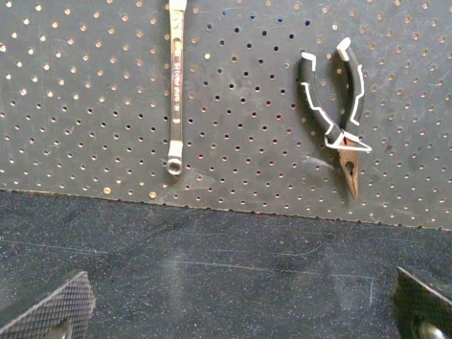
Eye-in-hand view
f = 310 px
Q: Relative to where the hand is now, is the slim silver wrench at pixel <176, 86> left or right?
A: left
